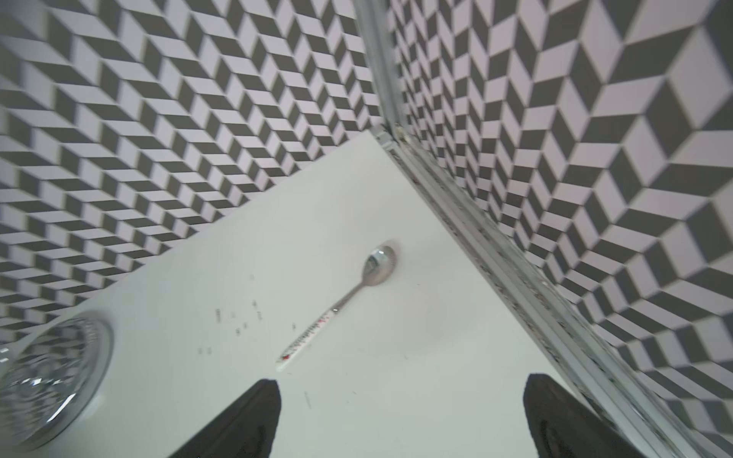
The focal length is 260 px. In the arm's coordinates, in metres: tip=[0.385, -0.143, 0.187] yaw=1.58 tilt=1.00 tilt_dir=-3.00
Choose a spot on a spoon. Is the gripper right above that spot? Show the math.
Spoon: at (357, 293)
Spot straight below the gripper: (421, 391)
Error right in the picture ≈ -0.069 m
Error up in the picture ≈ 0.098 m
Picture right, in the arm's axes = (cos(yaw), sin(yaw)) = (cos(1.58), sin(1.58)) = (-0.009, 1.000)
Picture up, in the arm's axes = (-sin(yaw), cos(yaw)) = (-1.000, -0.009)
Move = error right * picture right + error up * picture up = -0.069 * (-0.009, 1.000) + 0.098 * (-1.000, -0.009) = (-0.097, -0.070) m
New position = tip + move = (0.385, -0.143) + (-0.097, -0.070) = (0.288, -0.213) m
Distance to move = sqrt((-0.097)^2 + (-0.070)^2) = 0.120 m
Lined up (within 0.02 m)? 0.120 >= 0.02, so no
